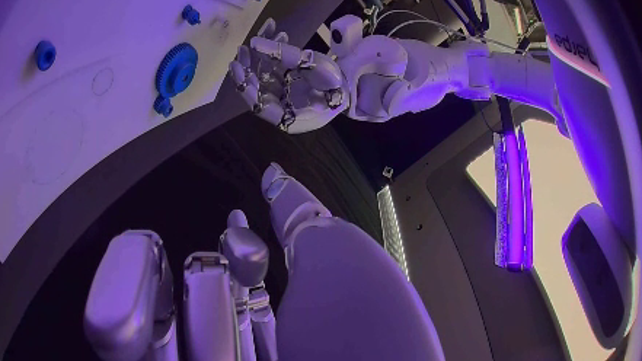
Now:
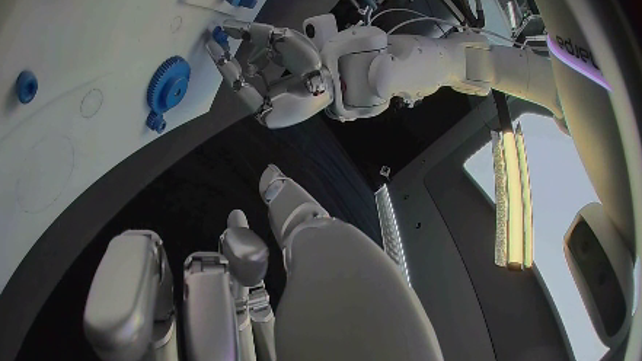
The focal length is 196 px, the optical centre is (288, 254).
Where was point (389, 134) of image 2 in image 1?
[392, 135]
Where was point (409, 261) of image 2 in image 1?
[410, 262]
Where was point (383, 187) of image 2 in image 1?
[386, 187]
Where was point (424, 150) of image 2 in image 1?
[427, 152]
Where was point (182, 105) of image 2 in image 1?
[189, 91]
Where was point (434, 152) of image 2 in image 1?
[437, 154]
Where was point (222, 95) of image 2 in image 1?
[227, 86]
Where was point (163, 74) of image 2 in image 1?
[172, 59]
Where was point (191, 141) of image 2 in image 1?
[196, 130]
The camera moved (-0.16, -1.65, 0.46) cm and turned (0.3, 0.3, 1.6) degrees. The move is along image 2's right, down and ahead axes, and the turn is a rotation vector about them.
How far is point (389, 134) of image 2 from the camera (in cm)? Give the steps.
Match in image 1: (392, 135)
Lens distortion: too large to triangulate
Depth ≈ 243.9 cm
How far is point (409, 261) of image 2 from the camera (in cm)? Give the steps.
Match in image 1: (410, 262)
Lens distortion: too large to triangulate
Depth ≈ 181.8 cm
